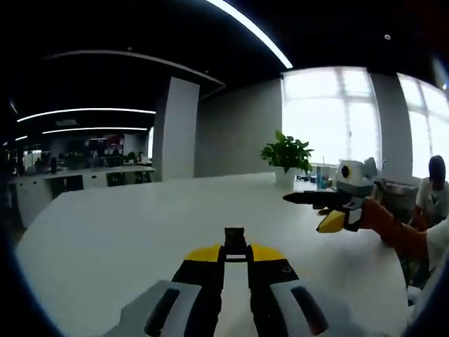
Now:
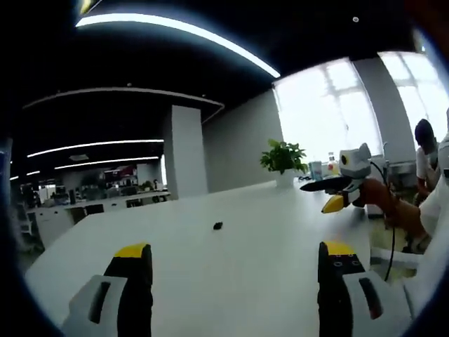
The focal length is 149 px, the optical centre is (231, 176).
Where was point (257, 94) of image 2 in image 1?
[263, 81]
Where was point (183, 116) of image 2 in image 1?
[180, 90]
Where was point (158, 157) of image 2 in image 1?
[147, 129]
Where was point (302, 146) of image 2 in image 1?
hidden
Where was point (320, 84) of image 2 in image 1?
[332, 85]
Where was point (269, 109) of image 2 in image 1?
[273, 99]
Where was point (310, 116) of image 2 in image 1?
[314, 115]
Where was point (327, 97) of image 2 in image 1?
[337, 101]
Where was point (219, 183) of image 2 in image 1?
[207, 164]
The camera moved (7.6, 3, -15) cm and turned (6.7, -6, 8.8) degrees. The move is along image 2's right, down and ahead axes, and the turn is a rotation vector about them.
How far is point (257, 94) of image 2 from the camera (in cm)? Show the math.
In image 1: (263, 81)
Lens distortion: too large to triangulate
Depth ≈ 295.0 cm
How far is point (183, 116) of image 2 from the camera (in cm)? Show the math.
In image 1: (180, 90)
Lens distortion: too large to triangulate
Depth ≈ 298.7 cm
